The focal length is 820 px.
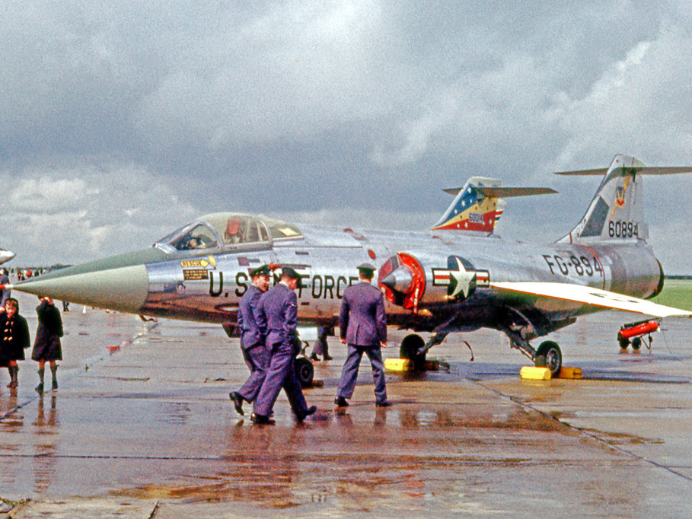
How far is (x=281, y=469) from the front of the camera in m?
7.32

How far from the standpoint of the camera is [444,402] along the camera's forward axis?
11978 millimetres

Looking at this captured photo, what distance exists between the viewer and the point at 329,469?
7369mm

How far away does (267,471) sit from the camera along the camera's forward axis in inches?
285

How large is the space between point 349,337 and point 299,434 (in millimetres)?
2447

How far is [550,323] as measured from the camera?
1692cm

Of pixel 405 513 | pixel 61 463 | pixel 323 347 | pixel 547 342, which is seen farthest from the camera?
pixel 323 347

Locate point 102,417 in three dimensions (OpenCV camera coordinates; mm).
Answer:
(-2938, 1906, 9934)

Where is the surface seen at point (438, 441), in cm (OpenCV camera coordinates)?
(100, 197, 883)

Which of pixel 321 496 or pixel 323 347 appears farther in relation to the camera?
pixel 323 347

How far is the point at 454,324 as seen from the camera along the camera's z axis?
15840 mm

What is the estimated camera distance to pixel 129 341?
23.4 meters

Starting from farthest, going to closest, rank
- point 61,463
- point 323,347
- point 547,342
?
point 323,347
point 547,342
point 61,463

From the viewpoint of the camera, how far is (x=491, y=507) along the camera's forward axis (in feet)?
20.0

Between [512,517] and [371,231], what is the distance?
1029 centimetres

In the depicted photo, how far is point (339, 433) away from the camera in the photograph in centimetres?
928

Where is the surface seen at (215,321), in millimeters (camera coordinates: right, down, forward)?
(-2122, 1012, 13395)

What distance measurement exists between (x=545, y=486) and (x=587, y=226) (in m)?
14.5

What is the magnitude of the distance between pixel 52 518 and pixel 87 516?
0.23 meters

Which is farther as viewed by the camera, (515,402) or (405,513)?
(515,402)

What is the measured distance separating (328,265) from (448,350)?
926 centimetres

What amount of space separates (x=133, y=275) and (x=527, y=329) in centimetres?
794

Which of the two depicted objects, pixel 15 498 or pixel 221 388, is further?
pixel 221 388
